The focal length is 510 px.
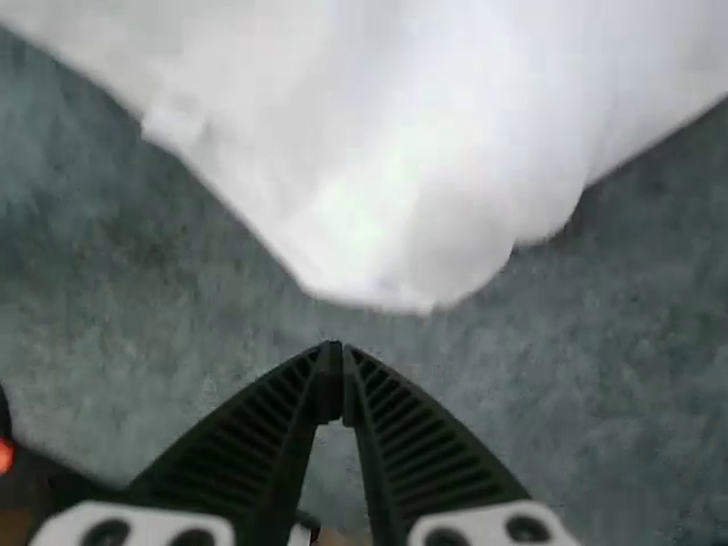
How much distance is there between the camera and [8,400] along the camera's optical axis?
22.3 cm

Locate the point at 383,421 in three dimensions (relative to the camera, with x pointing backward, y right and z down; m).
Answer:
(-0.101, 0.002, 0.029)

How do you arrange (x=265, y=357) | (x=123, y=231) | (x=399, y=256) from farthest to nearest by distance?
(x=265, y=357), (x=123, y=231), (x=399, y=256)

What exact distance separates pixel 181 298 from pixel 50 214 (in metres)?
0.05

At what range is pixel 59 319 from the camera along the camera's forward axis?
0.663 feet

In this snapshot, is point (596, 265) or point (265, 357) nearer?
point (596, 265)

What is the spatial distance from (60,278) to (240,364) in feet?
0.24

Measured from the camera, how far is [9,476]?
245 mm

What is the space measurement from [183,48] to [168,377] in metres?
0.13

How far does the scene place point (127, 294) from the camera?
7.73 inches

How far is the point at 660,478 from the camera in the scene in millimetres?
241

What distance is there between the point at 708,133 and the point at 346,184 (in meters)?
0.12

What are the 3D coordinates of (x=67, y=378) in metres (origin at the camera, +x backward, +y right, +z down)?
(-0.217, -0.129, 0.044)

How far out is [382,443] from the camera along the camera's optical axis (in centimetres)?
9.6

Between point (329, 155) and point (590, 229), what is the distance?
96 mm

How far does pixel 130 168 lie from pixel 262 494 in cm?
13.1

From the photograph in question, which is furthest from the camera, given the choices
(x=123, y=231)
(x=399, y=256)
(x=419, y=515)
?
(x=123, y=231)

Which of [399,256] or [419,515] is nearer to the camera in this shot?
[419,515]

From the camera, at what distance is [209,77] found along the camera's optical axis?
0.474ft

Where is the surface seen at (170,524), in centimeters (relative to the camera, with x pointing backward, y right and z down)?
(-7.0, -2.8, 3.4)

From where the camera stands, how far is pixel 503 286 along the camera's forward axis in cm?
19.2

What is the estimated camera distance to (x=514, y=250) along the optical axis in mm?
185

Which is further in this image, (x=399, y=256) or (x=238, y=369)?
(x=238, y=369)
